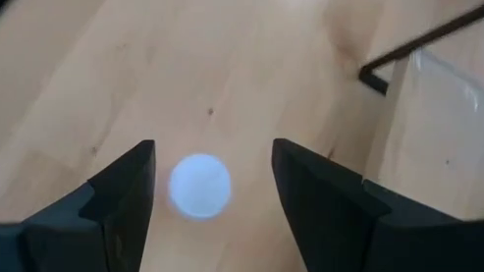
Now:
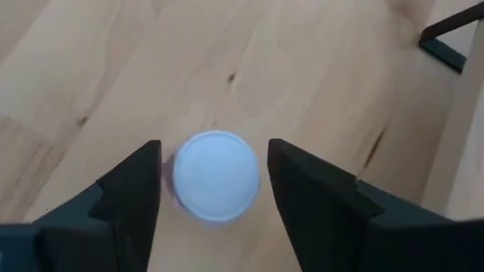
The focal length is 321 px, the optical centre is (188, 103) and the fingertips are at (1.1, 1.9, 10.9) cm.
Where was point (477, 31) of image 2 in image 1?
[395, 68]
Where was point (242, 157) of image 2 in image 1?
[219, 172]
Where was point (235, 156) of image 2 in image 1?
[214, 172]
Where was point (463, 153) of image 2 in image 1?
[383, 159]
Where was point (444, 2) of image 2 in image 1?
[378, 42]
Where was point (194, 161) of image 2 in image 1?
[183, 176]
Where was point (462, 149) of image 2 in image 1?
[382, 159]
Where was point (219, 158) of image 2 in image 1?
[201, 174]
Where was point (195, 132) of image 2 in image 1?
[184, 155]
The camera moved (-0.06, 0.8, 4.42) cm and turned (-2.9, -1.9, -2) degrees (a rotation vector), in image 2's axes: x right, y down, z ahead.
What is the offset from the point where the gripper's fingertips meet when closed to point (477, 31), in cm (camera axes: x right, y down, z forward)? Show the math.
Same point in image 1: (395, 68)
Lens distortion: small
With the camera's turn undone = (395, 68) rotated by (2.9, 1.9, 2) degrees = (413, 58)
Shift in x = 413 - 477 = -64 px
Pixels from centre = 413 - 188 = 225 px
Depth = (focal length · move right - pixels from centre · move ahead) / shift = (321 · (-0.06) - 225 · 4.42) / (-64) = (-19.26 - 994.5) / (-64) = -1013.76 / (-64) = 15.8 cm
Right of the camera ≈ 14.5 cm
Down from the camera ≈ -3.6 cm
Offset = (right, down, depth) - fingertips = (14.5, -3.6, 15.8) - (1.1, 1.9, 10.9) = (13.4, -5.5, 4.9) cm
Would closing now pinch that exact spot? no
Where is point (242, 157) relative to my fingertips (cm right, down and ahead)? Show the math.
Same point in image 1: (219, 172)
Lens distortion: small, but there's too little parallax to triangulate reliably
Estimated depth ≈ 9.2 cm
Right of the camera = (x - centre x) · depth / focal length = (242 - 188) · 9.2 / 321 = 1.5 cm
Down from the camera = (y - centre y) · depth / focal length = (157 - 103) · 9.2 / 321 = 1.5 cm
Offset = (right, down, depth) - fingertips = (1.5, 1.5, 9.2) - (1.1, 1.9, 10.9) = (0.4, -0.4, -1.7) cm
Would closing now pinch that exact spot? yes
